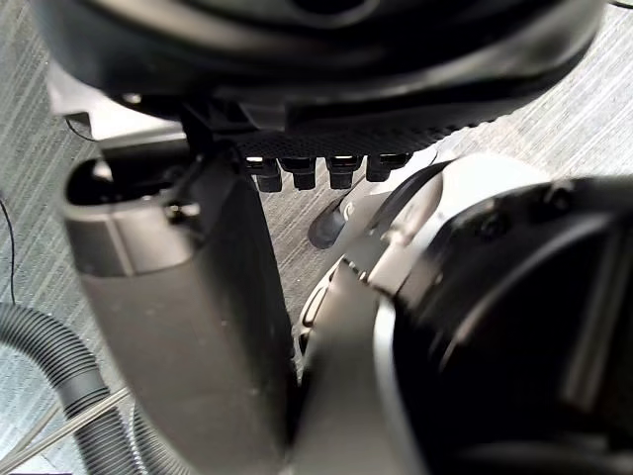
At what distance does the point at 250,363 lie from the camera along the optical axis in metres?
0.061

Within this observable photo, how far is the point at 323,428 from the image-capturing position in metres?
0.067

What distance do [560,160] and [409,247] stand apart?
676mm

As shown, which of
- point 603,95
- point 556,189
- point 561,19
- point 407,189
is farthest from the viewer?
point 603,95

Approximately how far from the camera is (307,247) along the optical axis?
0.680m

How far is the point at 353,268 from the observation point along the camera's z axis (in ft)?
0.288

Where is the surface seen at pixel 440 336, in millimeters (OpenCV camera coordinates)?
(29, 24, 74)

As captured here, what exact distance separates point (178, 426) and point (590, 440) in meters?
0.083

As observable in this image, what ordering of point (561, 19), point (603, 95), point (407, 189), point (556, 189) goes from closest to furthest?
point (561, 19)
point (556, 189)
point (407, 189)
point (603, 95)

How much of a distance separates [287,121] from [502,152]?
0.663 m

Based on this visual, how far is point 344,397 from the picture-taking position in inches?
2.53

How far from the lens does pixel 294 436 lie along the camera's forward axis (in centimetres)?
7.5

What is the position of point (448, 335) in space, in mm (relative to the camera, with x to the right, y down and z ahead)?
(31, 23, 74)

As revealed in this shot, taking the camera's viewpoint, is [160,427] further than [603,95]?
No

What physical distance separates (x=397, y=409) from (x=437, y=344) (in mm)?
26

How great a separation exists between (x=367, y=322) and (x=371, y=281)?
13 mm

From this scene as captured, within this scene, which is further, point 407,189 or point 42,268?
point 42,268

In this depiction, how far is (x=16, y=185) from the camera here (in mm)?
664

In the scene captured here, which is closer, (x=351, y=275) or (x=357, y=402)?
(x=357, y=402)

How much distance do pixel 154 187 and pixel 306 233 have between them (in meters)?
0.619

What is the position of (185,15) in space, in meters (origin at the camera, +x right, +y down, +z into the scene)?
(-0.018, -0.031, 0.040)

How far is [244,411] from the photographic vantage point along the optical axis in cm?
6.3

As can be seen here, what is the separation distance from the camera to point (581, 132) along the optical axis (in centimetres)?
56.4
